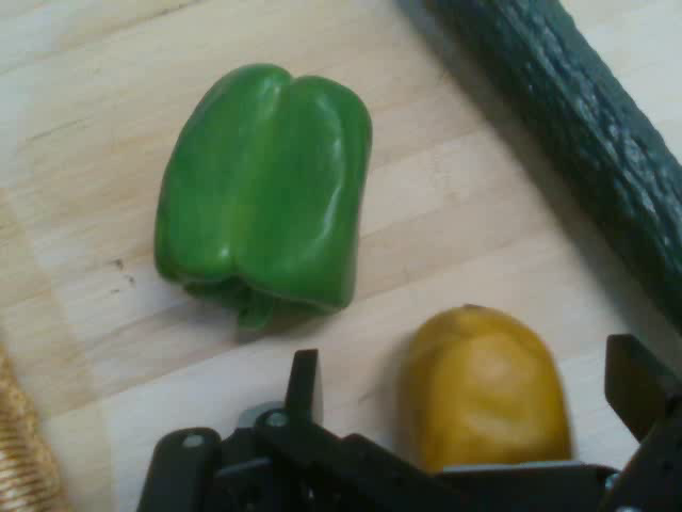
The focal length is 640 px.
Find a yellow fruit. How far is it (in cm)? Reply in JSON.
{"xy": [486, 388], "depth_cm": 18.5}
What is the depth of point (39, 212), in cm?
25.7
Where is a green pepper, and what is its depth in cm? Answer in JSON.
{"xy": [265, 191], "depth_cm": 19.6}
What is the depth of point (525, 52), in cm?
22.7
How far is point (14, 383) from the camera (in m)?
0.24
